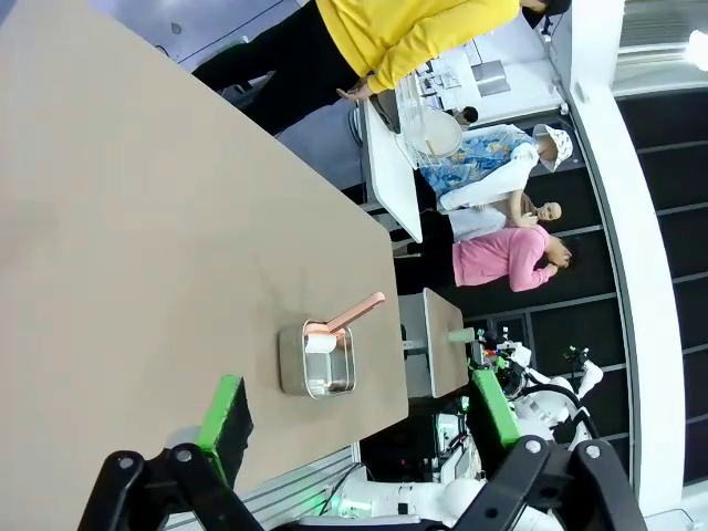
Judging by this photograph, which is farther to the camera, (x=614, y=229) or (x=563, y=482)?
(x=614, y=229)

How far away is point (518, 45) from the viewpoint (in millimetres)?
3814

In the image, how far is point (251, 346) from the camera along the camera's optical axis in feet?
1.857

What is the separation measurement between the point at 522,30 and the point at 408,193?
353.9 centimetres

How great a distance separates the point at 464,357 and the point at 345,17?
94.67 inches

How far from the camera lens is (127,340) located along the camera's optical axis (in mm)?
373

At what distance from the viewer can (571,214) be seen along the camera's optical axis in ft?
12.340

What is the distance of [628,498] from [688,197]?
4.666 meters

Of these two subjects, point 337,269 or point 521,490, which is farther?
point 337,269

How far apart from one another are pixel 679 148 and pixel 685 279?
1.434 m

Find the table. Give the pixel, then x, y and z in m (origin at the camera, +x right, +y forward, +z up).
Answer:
(133,221), at (-0.248, 0.406, 0.056)

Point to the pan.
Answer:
(318, 360)

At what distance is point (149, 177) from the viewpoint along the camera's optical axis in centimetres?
43.6

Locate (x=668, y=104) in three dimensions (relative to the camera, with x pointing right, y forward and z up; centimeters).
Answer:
(358.6, 326.2, 189.9)

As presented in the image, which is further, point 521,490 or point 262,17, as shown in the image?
point 262,17

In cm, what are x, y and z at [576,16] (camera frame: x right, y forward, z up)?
(199.0, 266.0, 227.3)

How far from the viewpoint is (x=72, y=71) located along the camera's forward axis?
330mm

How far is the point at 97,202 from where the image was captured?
14.23 inches

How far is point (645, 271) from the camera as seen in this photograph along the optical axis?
3.250 m
